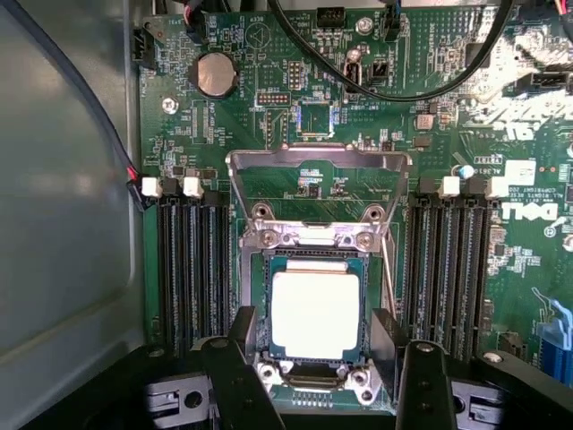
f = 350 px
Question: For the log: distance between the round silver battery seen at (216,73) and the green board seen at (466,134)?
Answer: 12.3 cm

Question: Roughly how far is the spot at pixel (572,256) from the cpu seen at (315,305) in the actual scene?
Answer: 12.6 cm

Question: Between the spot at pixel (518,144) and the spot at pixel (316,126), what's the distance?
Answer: 9.6 cm

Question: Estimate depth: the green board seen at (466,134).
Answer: 16.7 cm

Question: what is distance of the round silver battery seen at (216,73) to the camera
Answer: 17.0 cm

